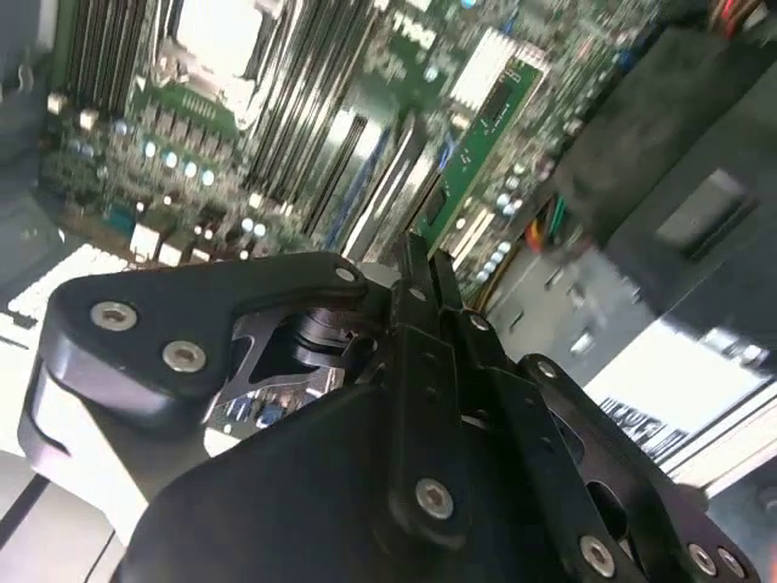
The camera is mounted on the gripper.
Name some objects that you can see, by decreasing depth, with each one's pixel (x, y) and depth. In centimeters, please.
black memory slot: [307, 159]; 32.1 cm
black memory slot: [344, 156]; 31.9 cm
green computer motherboard: [177, 131]; 31.3 cm
black memory slot: [114, 107]; 30.8 cm
black memory slot: [277, 100]; 30.1 cm
black memory slot: [126, 63]; 29.3 cm
black memory slot: [107, 60]; 29.3 cm
black memory slot: [268, 68]; 29.0 cm
black memory slot: [319, 63]; 28.8 cm
black memory slot: [79, 37]; 28.5 cm
black memory slot: [340, 46]; 28.2 cm
black memory slot: [96, 22]; 28.2 cm

